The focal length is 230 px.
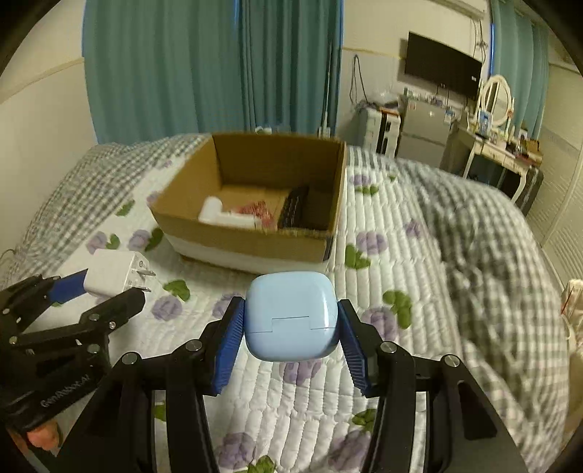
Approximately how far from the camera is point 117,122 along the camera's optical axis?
0.76 metres

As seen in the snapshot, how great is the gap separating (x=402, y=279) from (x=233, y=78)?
2.16 m

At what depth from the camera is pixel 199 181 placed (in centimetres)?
33.3

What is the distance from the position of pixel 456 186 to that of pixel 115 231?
601 millimetres

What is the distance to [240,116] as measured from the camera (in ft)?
6.47

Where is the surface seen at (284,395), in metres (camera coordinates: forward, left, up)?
(0.189, 0.007, -0.163)

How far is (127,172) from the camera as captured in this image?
1.364 feet

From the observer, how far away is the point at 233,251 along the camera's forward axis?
250 millimetres

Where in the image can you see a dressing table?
(499,149)

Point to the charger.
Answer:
(114, 272)

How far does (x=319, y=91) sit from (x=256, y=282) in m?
2.17

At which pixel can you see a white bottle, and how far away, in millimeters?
(222,215), 286 millimeters

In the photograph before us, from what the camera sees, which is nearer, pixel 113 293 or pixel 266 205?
pixel 113 293

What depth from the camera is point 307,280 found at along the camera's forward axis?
0.368ft

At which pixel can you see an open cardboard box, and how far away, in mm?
(255, 242), 228 mm

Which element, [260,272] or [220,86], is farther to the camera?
[220,86]

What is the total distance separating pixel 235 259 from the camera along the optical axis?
0.870ft

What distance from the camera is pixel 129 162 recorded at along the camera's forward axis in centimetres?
43.9

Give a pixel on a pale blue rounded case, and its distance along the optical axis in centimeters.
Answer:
[291, 314], 10.2 centimeters

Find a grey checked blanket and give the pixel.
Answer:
(492, 255)

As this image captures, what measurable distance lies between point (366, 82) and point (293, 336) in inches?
83.49

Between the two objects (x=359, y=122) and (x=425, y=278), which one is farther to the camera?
(x=359, y=122)

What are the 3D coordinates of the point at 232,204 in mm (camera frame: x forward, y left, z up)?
(378, 102, 56)
